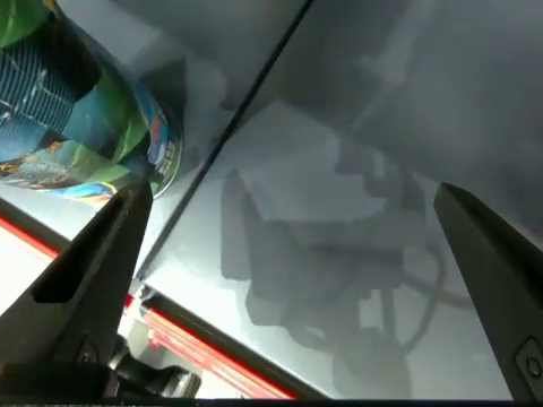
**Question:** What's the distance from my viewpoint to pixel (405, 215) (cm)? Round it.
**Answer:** approximately 21cm

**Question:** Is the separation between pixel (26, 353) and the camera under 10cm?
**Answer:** yes

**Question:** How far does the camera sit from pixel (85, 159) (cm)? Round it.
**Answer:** approximately 13cm

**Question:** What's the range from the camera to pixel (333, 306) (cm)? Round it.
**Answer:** approximately 20cm

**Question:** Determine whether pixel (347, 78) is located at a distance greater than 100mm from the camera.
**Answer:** yes

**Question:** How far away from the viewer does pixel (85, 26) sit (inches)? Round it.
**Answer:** approximately 9in

